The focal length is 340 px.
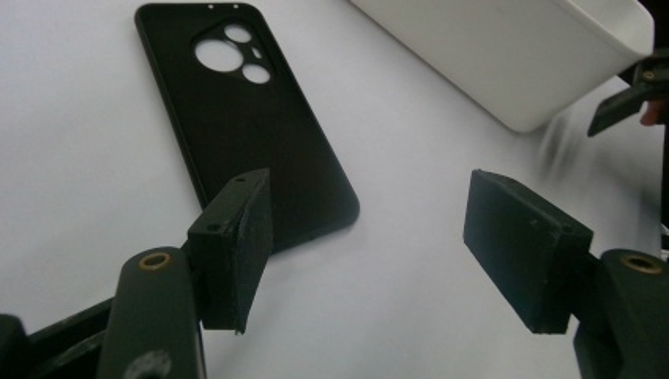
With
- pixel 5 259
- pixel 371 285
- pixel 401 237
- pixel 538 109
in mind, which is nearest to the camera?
pixel 5 259

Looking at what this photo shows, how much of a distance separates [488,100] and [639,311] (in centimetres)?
25.2

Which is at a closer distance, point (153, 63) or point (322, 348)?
point (322, 348)

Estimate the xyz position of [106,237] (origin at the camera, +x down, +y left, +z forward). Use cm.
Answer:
(2.1, 9.8, 14.7)

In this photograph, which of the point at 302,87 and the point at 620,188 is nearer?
the point at 302,87

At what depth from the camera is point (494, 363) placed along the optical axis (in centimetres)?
18.1

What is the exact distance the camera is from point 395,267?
18.9 centimetres

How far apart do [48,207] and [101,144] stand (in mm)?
37

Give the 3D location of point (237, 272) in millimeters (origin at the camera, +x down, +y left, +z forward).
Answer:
(18, 21, 73)

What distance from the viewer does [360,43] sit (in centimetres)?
27.4

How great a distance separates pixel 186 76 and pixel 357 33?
0.14 meters

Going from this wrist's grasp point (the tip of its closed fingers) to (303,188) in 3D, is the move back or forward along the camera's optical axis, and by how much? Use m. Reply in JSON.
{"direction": "forward", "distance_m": 0.075}

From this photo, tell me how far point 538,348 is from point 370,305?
0.11 m

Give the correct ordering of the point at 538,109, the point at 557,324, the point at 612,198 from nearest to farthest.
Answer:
the point at 557,324 → the point at 538,109 → the point at 612,198

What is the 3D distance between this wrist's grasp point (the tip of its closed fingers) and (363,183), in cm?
9.6

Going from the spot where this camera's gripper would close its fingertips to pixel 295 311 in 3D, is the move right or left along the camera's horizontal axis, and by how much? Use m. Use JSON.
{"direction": "left", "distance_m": 0.028}

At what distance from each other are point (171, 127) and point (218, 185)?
0.145 ft

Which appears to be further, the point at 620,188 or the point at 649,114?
the point at 620,188

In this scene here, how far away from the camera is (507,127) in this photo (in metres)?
0.29

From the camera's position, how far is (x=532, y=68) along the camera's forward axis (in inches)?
9.49

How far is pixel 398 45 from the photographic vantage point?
0.948 feet

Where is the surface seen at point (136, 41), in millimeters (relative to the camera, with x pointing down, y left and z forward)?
(-88, 118, 202)

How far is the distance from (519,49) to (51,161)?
0.28 metres

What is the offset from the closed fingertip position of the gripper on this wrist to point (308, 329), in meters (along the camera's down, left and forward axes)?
(0.057, 0.022, 0.044)

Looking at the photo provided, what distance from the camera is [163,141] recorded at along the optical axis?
17.7 centimetres

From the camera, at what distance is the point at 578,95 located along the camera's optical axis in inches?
9.45

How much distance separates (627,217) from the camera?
0.29 meters
